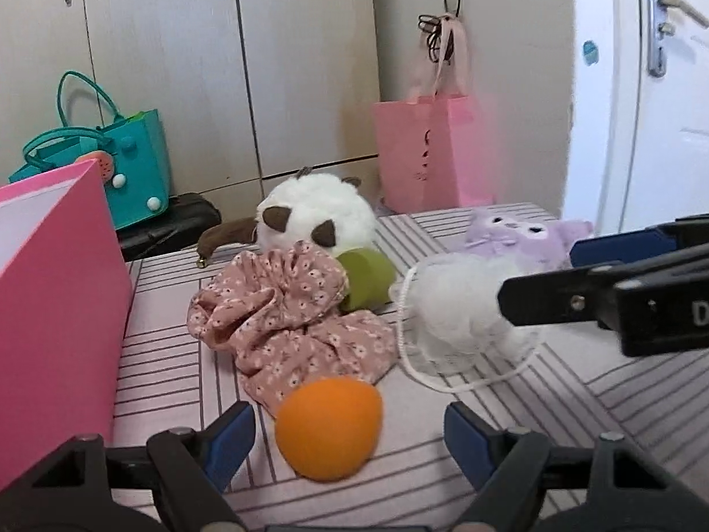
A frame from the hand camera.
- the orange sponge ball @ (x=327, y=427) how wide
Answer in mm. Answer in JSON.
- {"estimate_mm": 43}
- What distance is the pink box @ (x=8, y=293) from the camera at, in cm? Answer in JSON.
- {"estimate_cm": 11.3}
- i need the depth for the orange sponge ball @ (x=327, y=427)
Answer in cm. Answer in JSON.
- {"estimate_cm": 15.9}
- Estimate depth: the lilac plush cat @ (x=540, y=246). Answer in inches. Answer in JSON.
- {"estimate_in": 10.8}
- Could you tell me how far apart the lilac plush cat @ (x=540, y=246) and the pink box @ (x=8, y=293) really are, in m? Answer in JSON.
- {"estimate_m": 0.300}
